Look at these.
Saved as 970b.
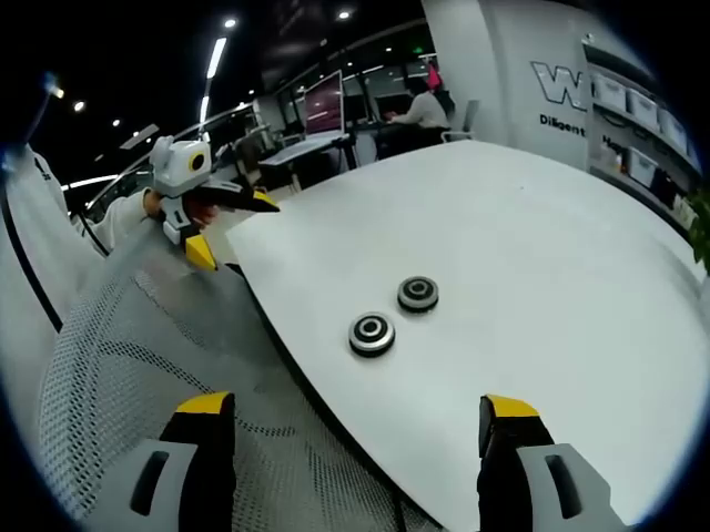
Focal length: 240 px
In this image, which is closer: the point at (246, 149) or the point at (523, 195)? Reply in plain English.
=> Comparing the point at (246, 149) and the point at (523, 195), the smaller distance from the camera belongs to the point at (523, 195).
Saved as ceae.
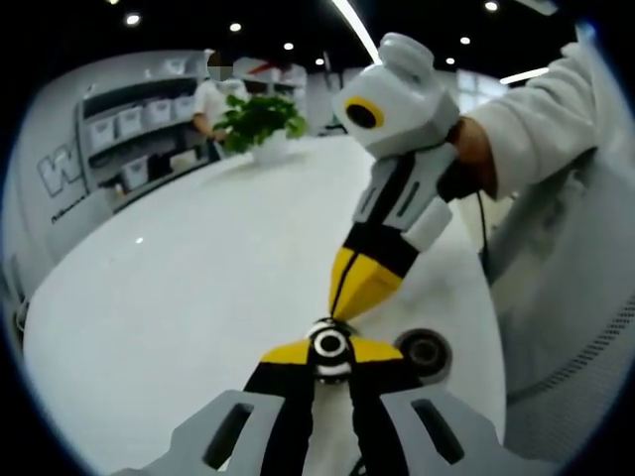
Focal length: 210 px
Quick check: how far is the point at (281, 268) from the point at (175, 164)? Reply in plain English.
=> Going straight from the point at (281, 268) to the point at (175, 164) covers 239.8 cm.
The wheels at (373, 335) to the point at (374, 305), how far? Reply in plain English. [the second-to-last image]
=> The estimated distance from the point at (374, 305) to the wheels at (373, 335) is 5.8 cm.
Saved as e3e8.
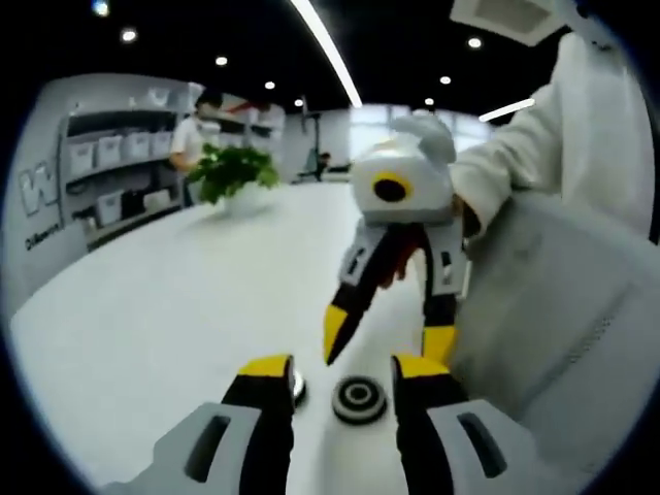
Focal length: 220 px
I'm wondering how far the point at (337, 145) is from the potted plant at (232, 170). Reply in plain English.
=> The Euclidean distance from the potted plant at (232, 170) to the point at (337, 145) measures 475.1 cm.
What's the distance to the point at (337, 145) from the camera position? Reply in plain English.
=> The point at (337, 145) appears at a camera distance of 482.4 cm.
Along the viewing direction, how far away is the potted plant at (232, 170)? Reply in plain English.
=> Relative to the camera, the potted plant at (232, 170) sits at a depth of 67.0 cm.
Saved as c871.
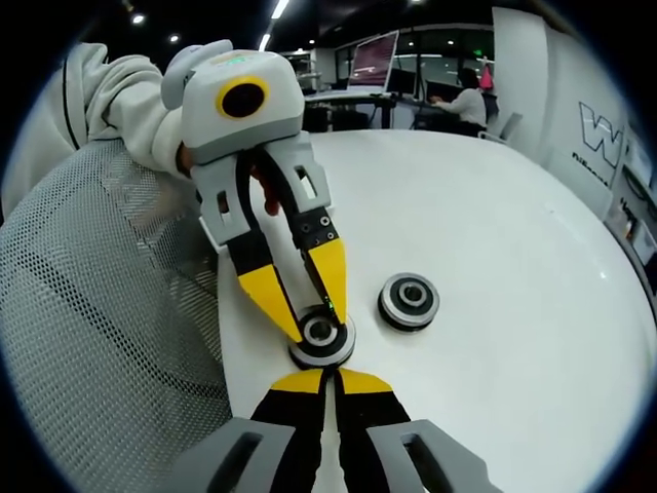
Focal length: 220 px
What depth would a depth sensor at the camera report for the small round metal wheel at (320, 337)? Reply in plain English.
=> The small round metal wheel at (320, 337) is at a depth of 12.1 cm.
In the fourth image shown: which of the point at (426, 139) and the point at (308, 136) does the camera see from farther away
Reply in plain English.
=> Of the point at (426, 139) and the point at (308, 136), the more distant from the viewpoint is the point at (426, 139).
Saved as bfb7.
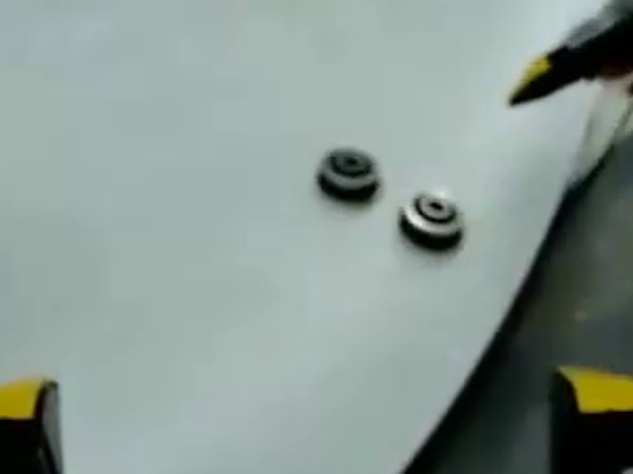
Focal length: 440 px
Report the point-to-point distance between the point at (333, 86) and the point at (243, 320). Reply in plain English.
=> The estimated distance from the point at (243, 320) to the point at (333, 86) is 27.7 cm.
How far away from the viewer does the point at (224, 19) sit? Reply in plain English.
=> The z-distance from the camera to the point at (224, 19) is 54.3 cm.
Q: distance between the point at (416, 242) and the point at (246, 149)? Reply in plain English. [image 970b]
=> The 3D distance between the point at (416, 242) and the point at (246, 149) comes to 391.0 cm.
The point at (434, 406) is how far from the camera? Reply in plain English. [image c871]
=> Looking through the camera, the point at (434, 406) is about 10.2 cm away.
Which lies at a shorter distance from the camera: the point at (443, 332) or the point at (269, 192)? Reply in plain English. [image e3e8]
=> Comparing the point at (443, 332) and the point at (269, 192), the smaller distance from the camera belongs to the point at (443, 332).
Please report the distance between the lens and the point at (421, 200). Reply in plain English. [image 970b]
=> The z-distance from the camera to the point at (421, 200) is 43.7 cm.
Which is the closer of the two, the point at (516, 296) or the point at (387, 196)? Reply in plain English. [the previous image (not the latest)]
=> The point at (516, 296) and the point at (387, 196) differ in depth, and the closer of them is the point at (516, 296).
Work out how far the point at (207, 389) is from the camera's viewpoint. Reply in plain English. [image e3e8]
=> Looking through the camera, the point at (207, 389) is about 15.1 cm away.
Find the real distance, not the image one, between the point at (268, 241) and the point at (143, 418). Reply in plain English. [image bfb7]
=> Taking depth into account, the point at (268, 241) and the point at (143, 418) are 13.2 cm apart.
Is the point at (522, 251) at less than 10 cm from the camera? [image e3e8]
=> No.
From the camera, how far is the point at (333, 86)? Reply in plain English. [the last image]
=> As far as I can tell, the point at (333, 86) is 42.3 cm from the camera.
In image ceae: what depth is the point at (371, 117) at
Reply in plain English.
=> The point at (371, 117) lies at roughly 11.6 cm from the camera.
